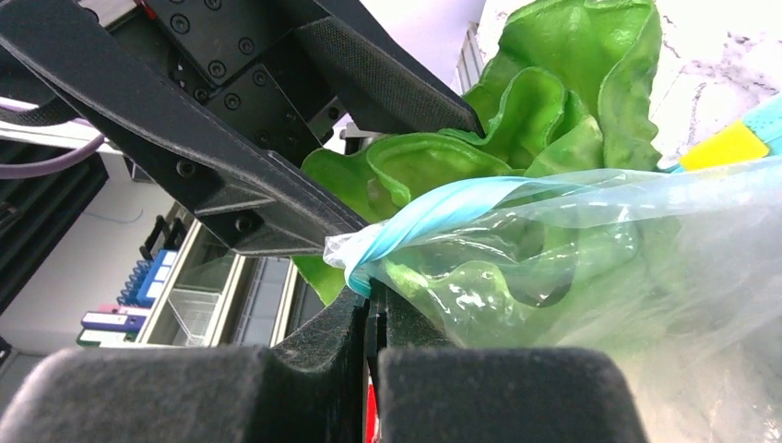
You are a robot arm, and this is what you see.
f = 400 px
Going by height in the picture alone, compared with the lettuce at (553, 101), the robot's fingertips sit lower.
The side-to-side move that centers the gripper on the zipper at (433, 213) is 1.7 cm right.
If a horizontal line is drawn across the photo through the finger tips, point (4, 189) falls above it.
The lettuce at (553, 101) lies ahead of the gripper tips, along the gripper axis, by 2.7 cm.
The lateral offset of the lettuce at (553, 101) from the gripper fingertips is 5.7 cm right.
